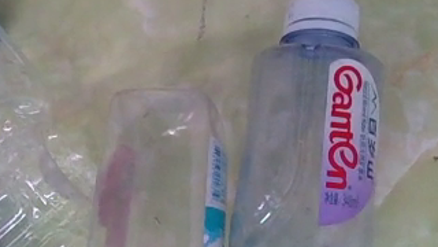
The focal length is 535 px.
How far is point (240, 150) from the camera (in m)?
0.26
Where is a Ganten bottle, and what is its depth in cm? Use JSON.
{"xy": [303, 240], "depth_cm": 18.9}
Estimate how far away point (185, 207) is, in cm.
20.9
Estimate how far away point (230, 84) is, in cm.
27.1
